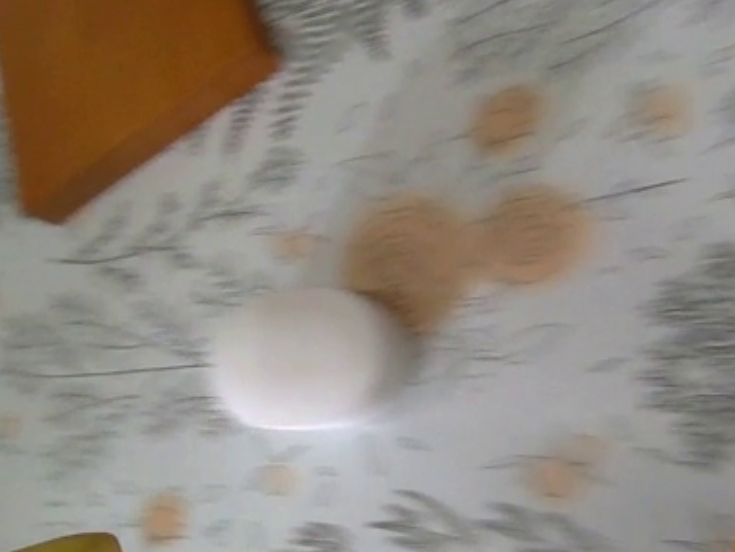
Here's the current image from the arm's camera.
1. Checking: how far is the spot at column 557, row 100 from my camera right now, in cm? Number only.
22.3
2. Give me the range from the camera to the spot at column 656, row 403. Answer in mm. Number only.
192
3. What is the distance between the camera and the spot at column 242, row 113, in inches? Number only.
11.1
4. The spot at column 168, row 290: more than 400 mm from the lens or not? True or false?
false
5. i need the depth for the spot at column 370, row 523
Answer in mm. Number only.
225
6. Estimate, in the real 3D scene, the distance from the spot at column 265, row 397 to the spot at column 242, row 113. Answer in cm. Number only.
11.4
